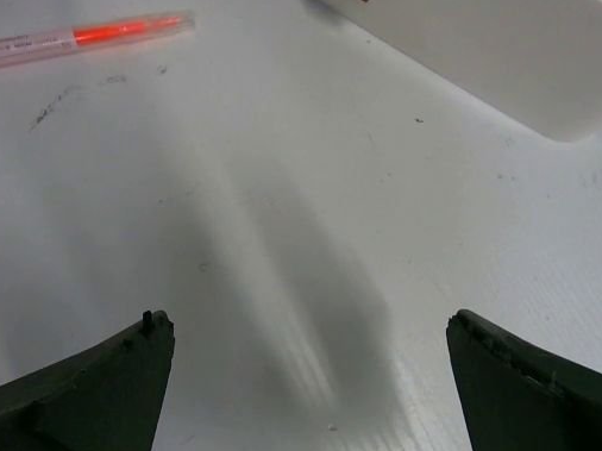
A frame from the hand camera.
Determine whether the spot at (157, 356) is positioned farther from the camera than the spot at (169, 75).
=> No
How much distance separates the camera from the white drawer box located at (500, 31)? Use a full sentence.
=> The white drawer box located at (500, 31) appears at a camera distance of 18.8 centimetres.
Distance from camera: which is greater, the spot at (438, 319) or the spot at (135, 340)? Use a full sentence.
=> Between the spot at (438, 319) and the spot at (135, 340), the more distant from the lens is the spot at (438, 319).
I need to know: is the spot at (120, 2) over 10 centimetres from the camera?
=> Yes
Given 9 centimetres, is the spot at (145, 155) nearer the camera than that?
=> No
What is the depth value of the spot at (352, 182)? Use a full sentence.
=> The spot at (352, 182) lies at roughly 21.1 centimetres from the camera.
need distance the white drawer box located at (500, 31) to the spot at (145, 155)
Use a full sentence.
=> distance from the white drawer box located at (500, 31) to the spot at (145, 155) is roughly 15.5 centimetres
